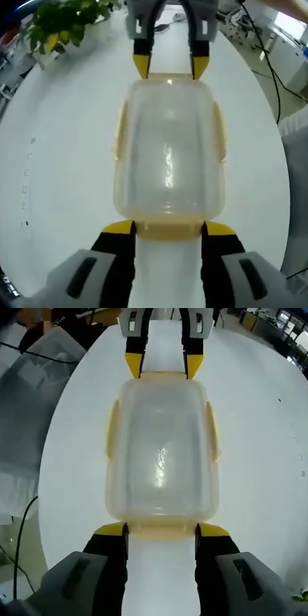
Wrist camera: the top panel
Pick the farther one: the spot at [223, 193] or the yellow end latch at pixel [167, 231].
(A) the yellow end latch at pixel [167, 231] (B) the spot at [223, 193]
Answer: B
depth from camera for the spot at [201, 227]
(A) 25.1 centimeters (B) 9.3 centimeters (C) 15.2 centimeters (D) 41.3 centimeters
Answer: B
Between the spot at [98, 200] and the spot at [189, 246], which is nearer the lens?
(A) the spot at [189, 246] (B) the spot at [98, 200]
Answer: A
